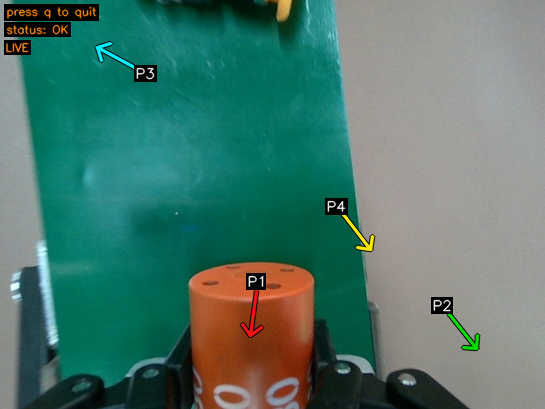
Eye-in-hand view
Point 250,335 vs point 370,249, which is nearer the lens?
point 250,335
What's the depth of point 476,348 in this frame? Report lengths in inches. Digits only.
11.0
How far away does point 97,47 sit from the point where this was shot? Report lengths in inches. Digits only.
6.5
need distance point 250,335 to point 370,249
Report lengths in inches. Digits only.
6.8
